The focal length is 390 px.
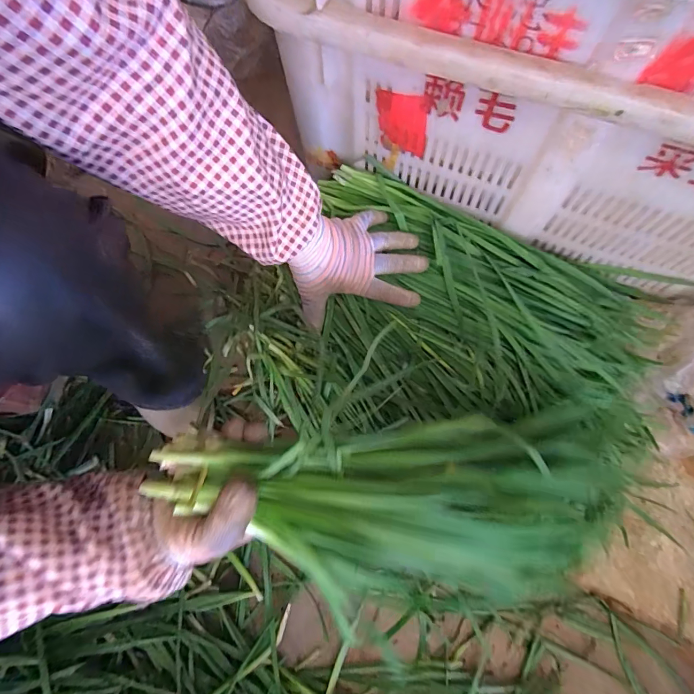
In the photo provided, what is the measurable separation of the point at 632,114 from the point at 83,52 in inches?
14.25

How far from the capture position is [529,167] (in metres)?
0.39

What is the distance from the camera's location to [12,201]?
0.21 metres

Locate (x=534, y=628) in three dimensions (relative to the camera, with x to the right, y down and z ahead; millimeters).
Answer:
(233, 350, 485)

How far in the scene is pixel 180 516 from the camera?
28.0cm

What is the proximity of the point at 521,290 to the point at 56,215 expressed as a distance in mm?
448

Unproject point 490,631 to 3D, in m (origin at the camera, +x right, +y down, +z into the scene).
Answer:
(0.181, 0.360, 0.492)

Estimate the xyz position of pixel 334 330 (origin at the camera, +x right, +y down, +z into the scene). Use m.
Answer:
(-0.015, -0.021, 0.478)

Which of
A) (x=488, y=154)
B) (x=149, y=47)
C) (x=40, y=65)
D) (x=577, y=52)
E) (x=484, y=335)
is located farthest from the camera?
(x=484, y=335)

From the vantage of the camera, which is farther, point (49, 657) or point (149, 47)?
point (49, 657)

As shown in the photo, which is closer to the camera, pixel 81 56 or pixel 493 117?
pixel 81 56

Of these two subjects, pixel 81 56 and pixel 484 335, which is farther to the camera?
pixel 484 335

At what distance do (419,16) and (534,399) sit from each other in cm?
38.6

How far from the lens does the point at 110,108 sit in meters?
0.23

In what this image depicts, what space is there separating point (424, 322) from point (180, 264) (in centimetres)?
42.4

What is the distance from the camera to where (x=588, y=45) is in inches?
11.29

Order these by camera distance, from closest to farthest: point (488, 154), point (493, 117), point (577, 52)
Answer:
point (577, 52) < point (493, 117) < point (488, 154)

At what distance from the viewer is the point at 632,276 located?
1.570 ft

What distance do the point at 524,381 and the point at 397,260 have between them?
0.20 metres

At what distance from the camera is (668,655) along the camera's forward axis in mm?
474

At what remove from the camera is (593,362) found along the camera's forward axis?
1.541 ft

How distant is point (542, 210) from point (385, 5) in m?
0.26

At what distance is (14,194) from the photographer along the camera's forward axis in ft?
0.69
